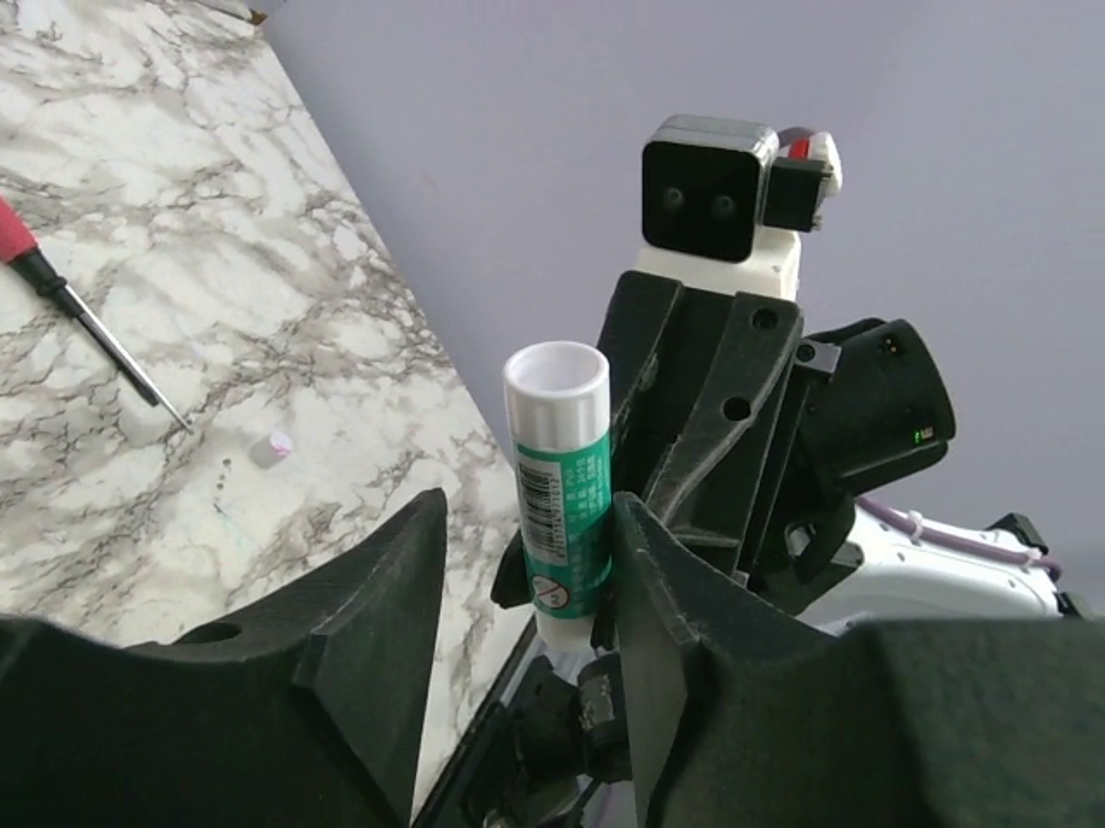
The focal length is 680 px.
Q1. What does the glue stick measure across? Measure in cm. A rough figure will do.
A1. 2cm

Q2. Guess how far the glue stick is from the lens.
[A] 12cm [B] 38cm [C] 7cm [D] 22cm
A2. A

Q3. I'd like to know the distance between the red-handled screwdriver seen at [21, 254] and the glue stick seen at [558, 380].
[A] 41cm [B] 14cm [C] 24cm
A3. A

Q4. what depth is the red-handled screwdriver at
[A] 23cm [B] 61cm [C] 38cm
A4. C

